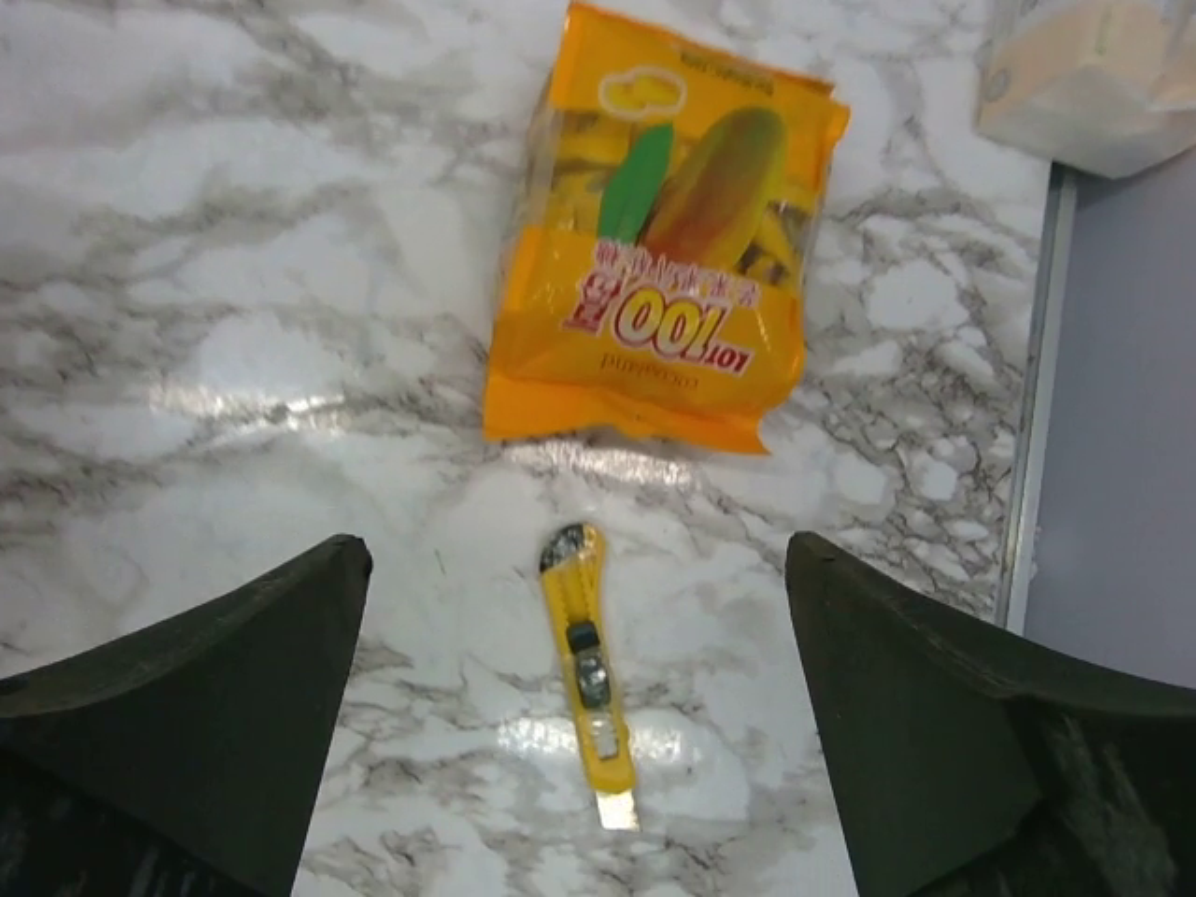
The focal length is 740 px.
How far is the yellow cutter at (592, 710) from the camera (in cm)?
35.7
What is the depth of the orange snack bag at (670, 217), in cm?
31.0
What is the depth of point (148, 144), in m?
0.33
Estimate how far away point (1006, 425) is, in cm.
39.7
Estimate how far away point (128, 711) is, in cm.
7.5
